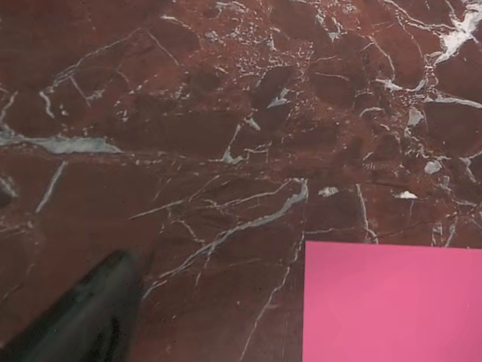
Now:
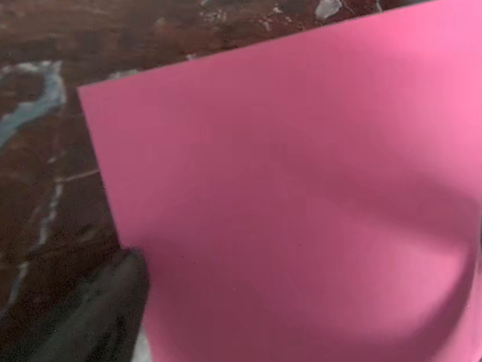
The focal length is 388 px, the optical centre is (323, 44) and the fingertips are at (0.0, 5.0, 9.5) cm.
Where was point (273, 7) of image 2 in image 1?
[399, 164]
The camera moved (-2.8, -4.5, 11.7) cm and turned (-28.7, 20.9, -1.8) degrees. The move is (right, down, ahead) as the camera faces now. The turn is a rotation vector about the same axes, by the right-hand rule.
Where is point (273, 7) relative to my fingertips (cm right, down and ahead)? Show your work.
Same point in image 1: (399, 164)
Lens distortion: small, but non-square pixels can throw off triangulation
Estimated depth ≈ 12.9 cm
Right of the camera = (x - centre x) · depth / focal length = (273 - 323) · 12.9 / 388 = -1.7 cm
Down from the camera = (y - centre y) · depth / focal length = (7 - 44) · 12.9 / 388 = -1.2 cm
Offset = (right, down, depth) - fingertips = (-1.7, -1.2, 12.9) - (0.0, 5.0, 9.5) = (-1.7, -6.2, 3.4) cm
Between the fingers? no
